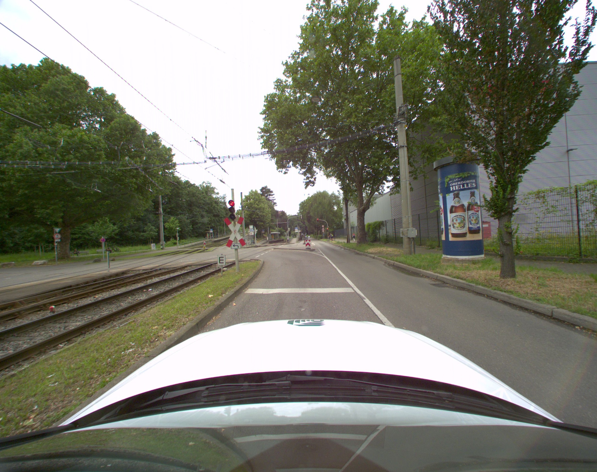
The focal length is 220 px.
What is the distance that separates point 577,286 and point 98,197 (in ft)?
151

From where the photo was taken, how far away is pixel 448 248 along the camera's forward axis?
8.92 meters

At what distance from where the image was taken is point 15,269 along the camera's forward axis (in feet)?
68.8

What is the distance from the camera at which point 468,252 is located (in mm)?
8392

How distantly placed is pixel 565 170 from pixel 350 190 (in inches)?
614

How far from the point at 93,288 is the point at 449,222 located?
14.1 m

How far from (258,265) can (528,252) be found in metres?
11.8

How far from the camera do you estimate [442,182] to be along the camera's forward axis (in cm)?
902

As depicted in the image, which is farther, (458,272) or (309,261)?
(309,261)

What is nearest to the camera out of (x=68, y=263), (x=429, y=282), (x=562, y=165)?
(x=429, y=282)

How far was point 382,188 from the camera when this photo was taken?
20.9 m

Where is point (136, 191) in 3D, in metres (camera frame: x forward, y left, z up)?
(28.13, 20.93, 5.42)

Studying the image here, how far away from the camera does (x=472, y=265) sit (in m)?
7.96

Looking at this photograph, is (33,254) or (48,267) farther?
(33,254)

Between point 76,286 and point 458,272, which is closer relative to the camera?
point 458,272

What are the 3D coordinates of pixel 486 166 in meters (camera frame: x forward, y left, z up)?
(5.96, -4.91, 1.78)

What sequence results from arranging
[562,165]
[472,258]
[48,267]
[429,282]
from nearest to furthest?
[429,282] → [472,258] → [562,165] → [48,267]

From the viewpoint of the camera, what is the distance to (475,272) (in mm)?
6759

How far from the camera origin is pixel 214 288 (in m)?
6.15

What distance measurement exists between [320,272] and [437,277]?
4177 mm

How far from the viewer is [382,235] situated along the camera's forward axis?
26.9 meters

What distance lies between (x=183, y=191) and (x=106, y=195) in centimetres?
4140

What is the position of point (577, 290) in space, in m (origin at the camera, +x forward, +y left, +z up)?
(4.60, -5.67, -1.13)
